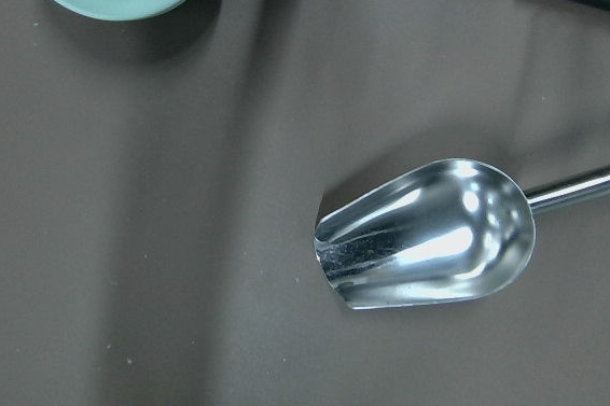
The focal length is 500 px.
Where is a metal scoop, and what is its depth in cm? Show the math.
Pixel: (441, 234)
Edge pixels: (471, 160), (484, 295)
Size in pixels = sqrt((484 - 471)**2 + (295 - 160)**2) = 136 px
Real size ~ 9.2 cm
Distance = focal length * real size / size in pixels = 500 * 9.2 / 136 = 33.8 cm
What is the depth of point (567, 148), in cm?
36.2
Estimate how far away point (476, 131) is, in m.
0.362
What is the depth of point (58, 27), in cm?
36.2
